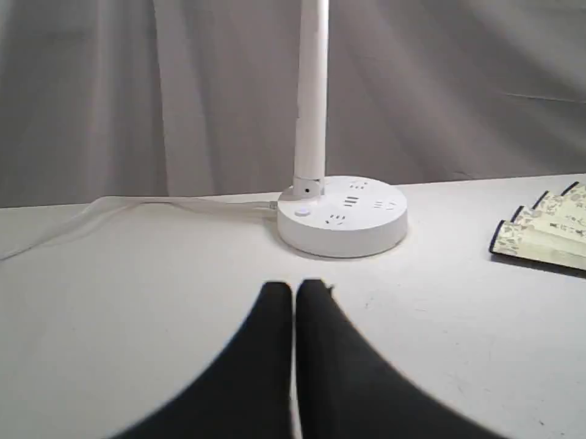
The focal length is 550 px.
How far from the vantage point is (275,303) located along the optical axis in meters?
0.105

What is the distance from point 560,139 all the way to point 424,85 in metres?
0.414

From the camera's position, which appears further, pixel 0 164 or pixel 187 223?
pixel 0 164

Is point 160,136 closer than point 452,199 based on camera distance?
No

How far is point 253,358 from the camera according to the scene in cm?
8.4

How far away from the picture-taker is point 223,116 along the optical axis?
4.432 ft

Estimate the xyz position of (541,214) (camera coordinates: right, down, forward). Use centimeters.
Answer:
(28.3, -0.6, 63.6)

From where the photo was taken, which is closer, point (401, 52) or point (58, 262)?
point (58, 262)

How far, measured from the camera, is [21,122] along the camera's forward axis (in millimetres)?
1378

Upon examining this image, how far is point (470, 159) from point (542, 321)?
3.670ft

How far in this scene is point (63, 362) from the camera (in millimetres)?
439

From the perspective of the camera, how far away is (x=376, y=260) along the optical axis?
55.8 centimetres

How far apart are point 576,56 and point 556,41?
0.229 feet

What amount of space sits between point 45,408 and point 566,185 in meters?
0.633

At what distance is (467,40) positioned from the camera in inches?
55.89

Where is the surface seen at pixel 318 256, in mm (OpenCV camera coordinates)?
(26, 38, 569)

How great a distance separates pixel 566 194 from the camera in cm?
68.1
